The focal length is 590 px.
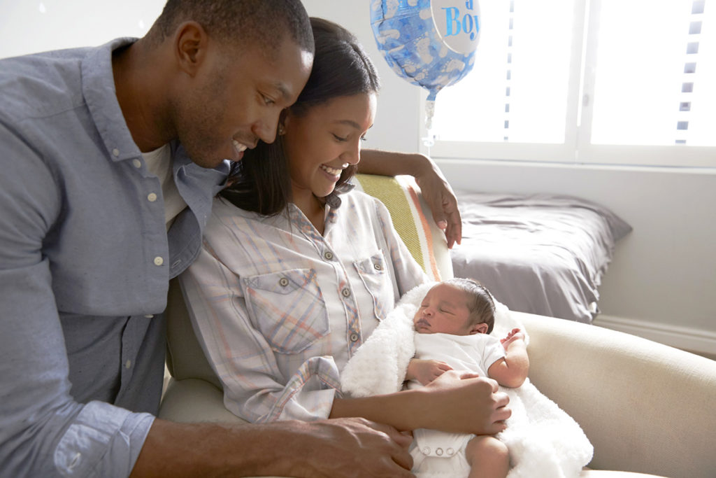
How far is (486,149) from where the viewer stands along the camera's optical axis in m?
3.77

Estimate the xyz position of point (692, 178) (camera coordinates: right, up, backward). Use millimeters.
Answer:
(1751, 315, -3104)

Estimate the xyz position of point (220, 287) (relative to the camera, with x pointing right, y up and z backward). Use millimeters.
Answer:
(-256, -90, -1104)

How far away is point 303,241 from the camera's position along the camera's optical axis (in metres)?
1.24

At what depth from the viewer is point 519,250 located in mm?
2486

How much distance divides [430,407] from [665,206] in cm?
267

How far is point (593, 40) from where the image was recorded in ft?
11.0

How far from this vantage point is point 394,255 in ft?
4.79

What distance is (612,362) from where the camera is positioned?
125 centimetres

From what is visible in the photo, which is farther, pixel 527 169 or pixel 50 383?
pixel 527 169

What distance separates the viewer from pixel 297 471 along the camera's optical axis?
3.02ft

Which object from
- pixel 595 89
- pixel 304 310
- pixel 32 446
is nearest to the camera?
pixel 32 446

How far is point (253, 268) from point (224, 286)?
2.7 inches

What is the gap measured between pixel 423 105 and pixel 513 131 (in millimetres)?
611

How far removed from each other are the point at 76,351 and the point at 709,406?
1152mm

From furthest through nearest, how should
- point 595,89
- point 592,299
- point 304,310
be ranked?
point 595,89 > point 592,299 > point 304,310

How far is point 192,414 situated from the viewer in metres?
1.11

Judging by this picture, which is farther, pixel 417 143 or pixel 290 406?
pixel 417 143

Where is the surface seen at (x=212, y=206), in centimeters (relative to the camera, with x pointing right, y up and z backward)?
(-29, 6, -119)

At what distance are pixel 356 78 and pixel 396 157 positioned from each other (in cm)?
52

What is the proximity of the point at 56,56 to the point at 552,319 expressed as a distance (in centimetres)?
118

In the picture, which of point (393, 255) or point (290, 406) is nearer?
point (290, 406)

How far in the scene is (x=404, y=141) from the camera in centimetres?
403
